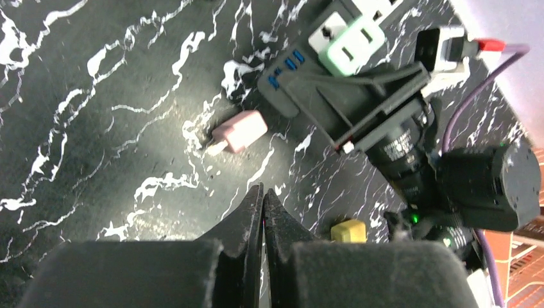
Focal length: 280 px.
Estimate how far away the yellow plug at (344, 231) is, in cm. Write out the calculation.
True span ≈ 5.2 cm
Edge pixels: (330, 231), (365, 231)
Span in the image = 365 - 330 = 35 px
Depth = focal length × true span / span in the image = 280 × 5.2 / 35 = 41.6 cm
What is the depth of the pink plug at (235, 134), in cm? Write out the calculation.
True span ≈ 6.6 cm
Edge pixels: (208, 152), (262, 118)
Span in the image = √((262 - 208)² + (152 - 118)²) = 64 px
Depth = focal length × true span / span in the image = 280 × 6.6 / 64 = 28.9 cm
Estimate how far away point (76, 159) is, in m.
0.249
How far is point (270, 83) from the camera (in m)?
0.260
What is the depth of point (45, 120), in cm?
23.6
